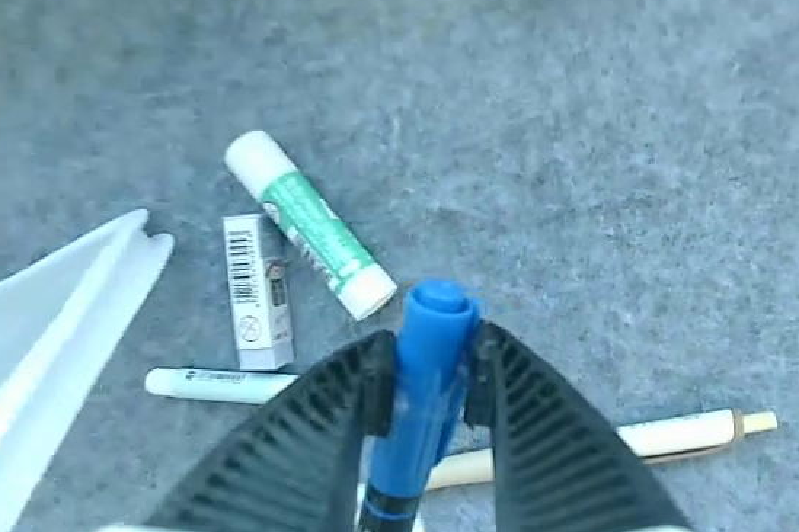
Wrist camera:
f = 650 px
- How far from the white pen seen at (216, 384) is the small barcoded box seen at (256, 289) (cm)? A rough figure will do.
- 5 cm.
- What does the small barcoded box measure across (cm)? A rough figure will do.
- 2 cm.
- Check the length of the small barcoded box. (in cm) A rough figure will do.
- 6 cm.
